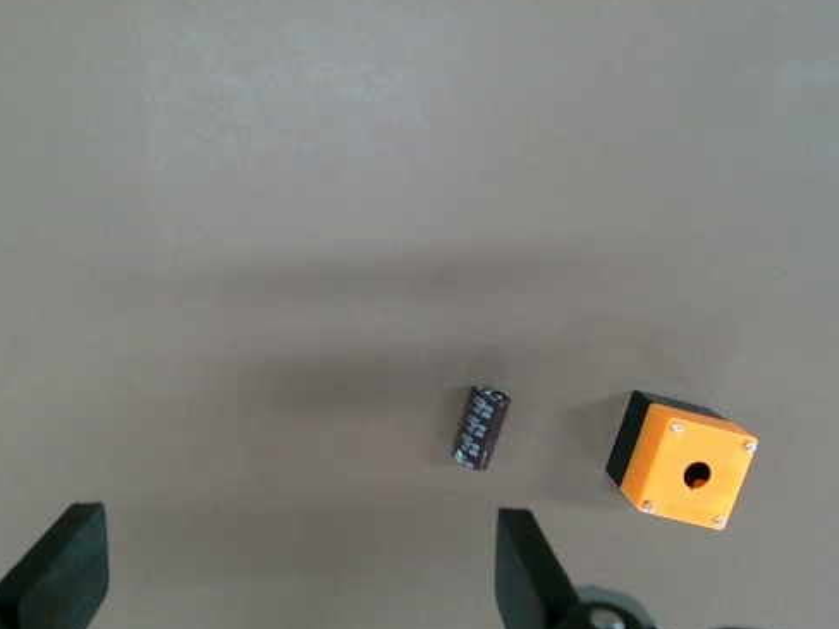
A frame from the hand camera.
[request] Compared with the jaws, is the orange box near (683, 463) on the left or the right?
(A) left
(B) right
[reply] (B)
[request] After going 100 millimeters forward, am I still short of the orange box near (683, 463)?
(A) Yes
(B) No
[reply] (A)
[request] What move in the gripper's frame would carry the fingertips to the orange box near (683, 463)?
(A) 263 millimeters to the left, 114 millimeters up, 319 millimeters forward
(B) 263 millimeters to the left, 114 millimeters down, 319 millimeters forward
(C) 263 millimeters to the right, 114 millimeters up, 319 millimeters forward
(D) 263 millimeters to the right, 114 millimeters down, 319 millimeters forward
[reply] (D)
